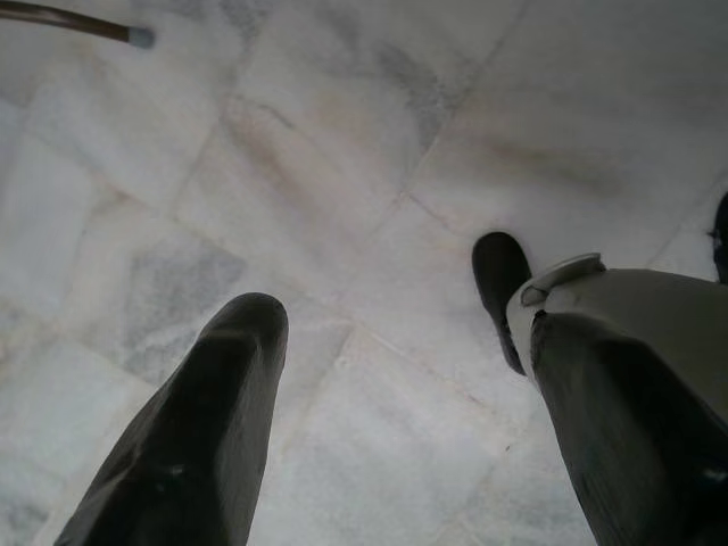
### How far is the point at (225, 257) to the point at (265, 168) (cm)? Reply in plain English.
Around 14.1 cm, point to point.

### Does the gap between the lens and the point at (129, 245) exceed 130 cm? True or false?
False.

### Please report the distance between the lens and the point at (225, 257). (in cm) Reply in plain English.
Estimated at 67.7 cm.

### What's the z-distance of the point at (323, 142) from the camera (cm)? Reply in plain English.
63.7 cm.

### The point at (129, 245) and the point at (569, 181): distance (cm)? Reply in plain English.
That's roughly 63.1 cm.

